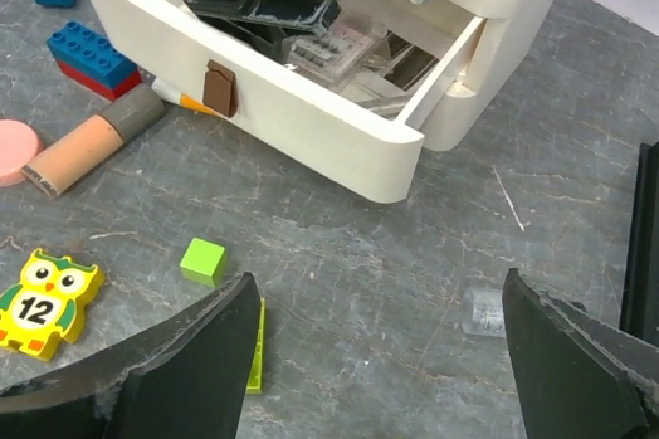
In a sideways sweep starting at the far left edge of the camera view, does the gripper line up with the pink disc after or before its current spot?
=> Before
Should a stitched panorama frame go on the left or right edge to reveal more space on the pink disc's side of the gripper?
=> Left
